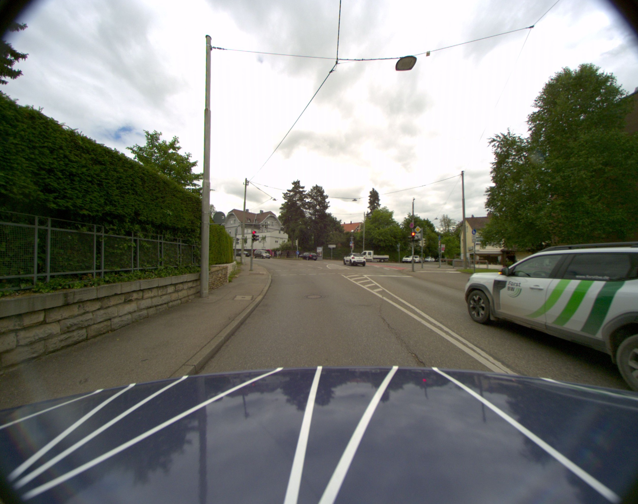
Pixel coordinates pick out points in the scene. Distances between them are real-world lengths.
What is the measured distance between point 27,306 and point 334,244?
44712 mm

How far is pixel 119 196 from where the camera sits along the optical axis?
413 centimetres

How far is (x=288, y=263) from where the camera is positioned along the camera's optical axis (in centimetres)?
2875

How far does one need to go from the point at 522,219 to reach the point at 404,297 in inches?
313

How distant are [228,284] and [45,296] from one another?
7672 millimetres

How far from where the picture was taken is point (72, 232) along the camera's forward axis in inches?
142

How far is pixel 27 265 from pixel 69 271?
49 centimetres

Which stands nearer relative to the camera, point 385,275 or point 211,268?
point 211,268

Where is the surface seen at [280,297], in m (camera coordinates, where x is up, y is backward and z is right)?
(-1.66, -8.72, -1.55)

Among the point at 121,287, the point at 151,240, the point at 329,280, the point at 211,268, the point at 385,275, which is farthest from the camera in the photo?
the point at 385,275

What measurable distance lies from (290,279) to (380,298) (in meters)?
7.19

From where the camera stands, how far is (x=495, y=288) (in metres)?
4.47

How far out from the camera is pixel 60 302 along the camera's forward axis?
321cm

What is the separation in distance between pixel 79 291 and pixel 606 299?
734cm

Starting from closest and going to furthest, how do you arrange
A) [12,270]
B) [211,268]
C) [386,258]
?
[12,270] < [211,268] < [386,258]

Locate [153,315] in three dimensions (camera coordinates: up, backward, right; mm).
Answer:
(-1380, -5070, -3764)

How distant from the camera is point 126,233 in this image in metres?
4.53

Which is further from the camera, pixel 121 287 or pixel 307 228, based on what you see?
pixel 307 228

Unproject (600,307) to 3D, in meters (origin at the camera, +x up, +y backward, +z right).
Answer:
(-0.63, -2.66, 3.33)

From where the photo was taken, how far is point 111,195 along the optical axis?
400 cm

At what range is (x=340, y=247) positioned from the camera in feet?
155

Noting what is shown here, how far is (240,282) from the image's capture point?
11920mm
